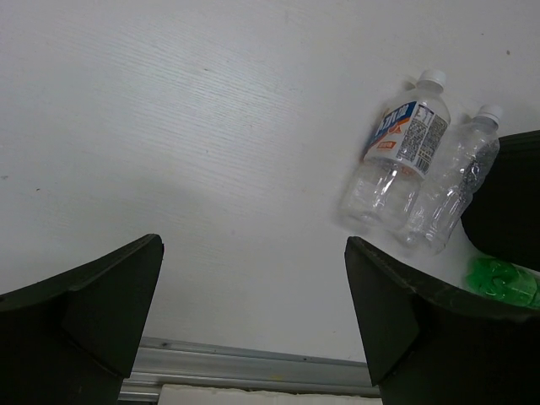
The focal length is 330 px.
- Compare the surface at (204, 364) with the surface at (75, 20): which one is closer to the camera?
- the surface at (75, 20)
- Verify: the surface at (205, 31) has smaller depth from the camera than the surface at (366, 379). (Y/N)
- Y
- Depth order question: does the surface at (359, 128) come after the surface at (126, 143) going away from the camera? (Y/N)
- Y
